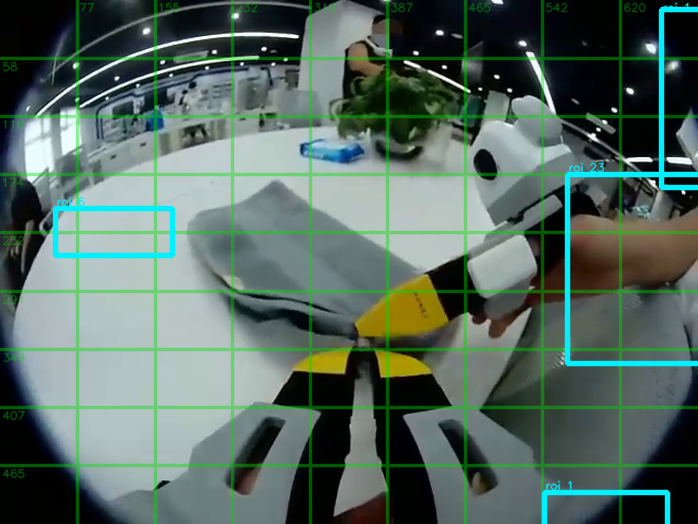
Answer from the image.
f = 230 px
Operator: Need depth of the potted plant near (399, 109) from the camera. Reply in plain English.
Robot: Around 21.5in.
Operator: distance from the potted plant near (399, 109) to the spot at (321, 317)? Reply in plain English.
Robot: About 23.6in, straight-line.
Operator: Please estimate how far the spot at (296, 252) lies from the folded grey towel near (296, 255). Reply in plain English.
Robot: Around 0.2in.
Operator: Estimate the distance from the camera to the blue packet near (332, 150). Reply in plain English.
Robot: Looks like 22.7in.
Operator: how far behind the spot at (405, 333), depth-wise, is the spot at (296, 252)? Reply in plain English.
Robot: Looks like 5.5in.
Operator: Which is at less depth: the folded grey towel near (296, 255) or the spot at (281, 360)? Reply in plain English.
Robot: The spot at (281, 360) is closest.
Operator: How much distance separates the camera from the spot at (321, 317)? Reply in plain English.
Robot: 7.0in.
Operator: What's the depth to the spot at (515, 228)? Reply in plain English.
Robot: It's 3.7in away.
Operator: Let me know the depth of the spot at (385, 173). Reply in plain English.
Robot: That's 22.0in.
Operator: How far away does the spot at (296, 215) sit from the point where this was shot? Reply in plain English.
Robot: About 11.6in.
